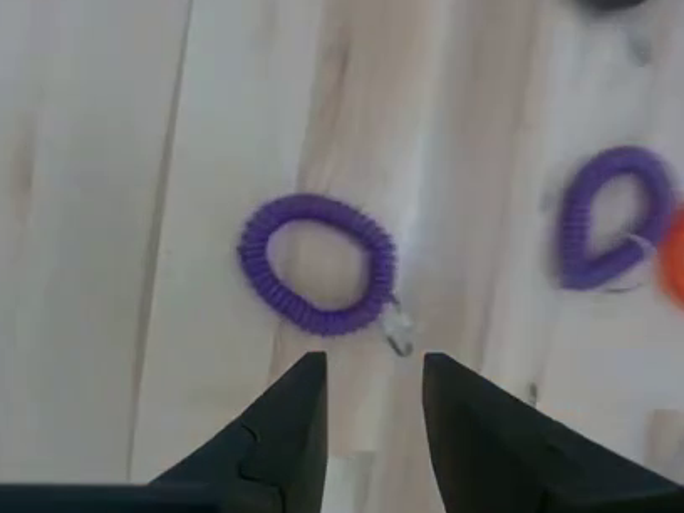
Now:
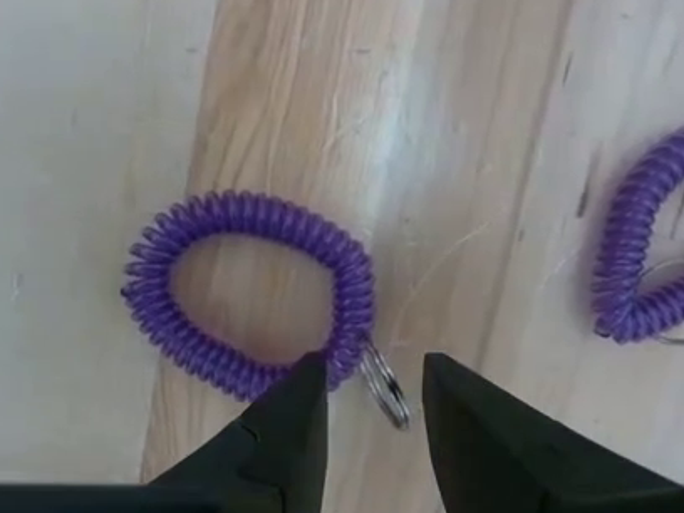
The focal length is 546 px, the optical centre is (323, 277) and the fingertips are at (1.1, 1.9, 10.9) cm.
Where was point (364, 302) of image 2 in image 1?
[387, 271]
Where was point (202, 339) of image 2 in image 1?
[286, 293]
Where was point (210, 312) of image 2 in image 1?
[293, 272]
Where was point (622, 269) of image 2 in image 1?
[574, 243]
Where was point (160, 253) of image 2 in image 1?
[259, 234]
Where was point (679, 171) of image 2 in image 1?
[602, 178]
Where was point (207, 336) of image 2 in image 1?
[289, 291]
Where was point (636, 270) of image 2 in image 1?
[584, 244]
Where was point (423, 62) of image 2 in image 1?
[434, 123]
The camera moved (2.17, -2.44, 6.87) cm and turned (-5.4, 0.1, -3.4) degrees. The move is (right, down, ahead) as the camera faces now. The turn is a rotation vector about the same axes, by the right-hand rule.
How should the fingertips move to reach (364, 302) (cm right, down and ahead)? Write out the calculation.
In image 1: (387, 271)
Lens distortion: small
Without the rotation = (387, 271) rotated by (5.4, -0.1, 3.4) degrees = (388, 223)
Shift in y = 223 − 302 = -79 px
Pixels from centre = 223 − 277 = -54 px
Depth = (focal length × move down − pixels from centre × move ahead) ÷ shift = (546 × (-2.44) − (-54) × 6.87) ÷ (-79) = (-1332.24 − (-370.98)) ÷ (-79) = -961.26 ÷ (-79) = 12.2 cm
Right of the camera = (x − centre x) × depth ÷ focal length = (364 − 323) × 12.2 ÷ 546 = 0.9 cm
Down from the camera = (y − centre y) × depth ÷ focal length = (302 − 277) × 12.2 ÷ 546 = 0.6 cm
Offset = (right, down, depth) − fingertips = (0.9, 0.6, 12.2) − (1.1, 1.9, 10.9) = (-0.2, -1.3, 1.3) cm
Between the fingers? no
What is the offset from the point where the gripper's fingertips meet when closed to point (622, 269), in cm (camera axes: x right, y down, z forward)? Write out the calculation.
In image 1: (574, 243)
Lens distortion: small
Without the rotation = (574, 243) rotated by (5.4, -0.1, 3.4) degrees = (578, 206)
Shift in y = 206 − 269 = -63 px
Pixels from centre = 206 − 277 = -71 px
Depth = (focal length × move down − pixels from centre × move ahead) ÷ shift = (546 × (-2.44) − (-71) × 6.87) ÷ (-63) = (-1332.24 − (-487.77)) ÷ (-63) = -844.47 ÷ (-63) = 13.4 cm
Right of the camera = (x − centre x) × depth ÷ focal length = (622 − 323) × 13.4 ÷ 546 = 7.3 cm
Down from the camera = (y − centre y) × depth ÷ focal length = (269 − 277) × 13.4 ÷ 546 = -0.2 cm
Offset = (right, down, depth) − fingertips = (7.3, -0.2, 13.4) − (1.1, 1.9, 10.9) = (6.2, -2.1, 2.5) cm
Between the fingers? no
